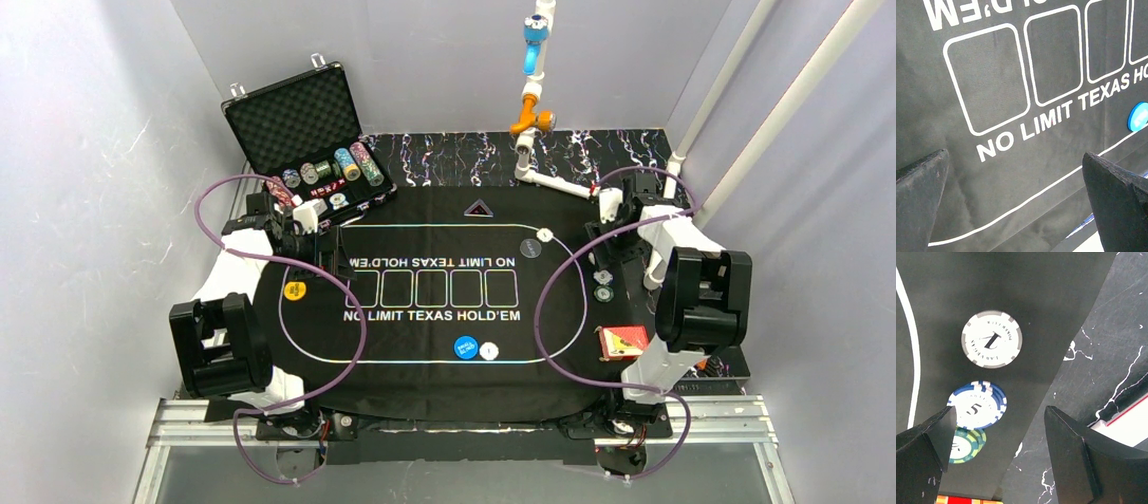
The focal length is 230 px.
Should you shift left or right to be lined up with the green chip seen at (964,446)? Left.
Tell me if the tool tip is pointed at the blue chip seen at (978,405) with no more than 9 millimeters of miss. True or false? False.
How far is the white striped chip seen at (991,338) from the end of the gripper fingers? About 47 millimeters.
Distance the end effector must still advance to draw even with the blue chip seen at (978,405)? About 13 millimeters.
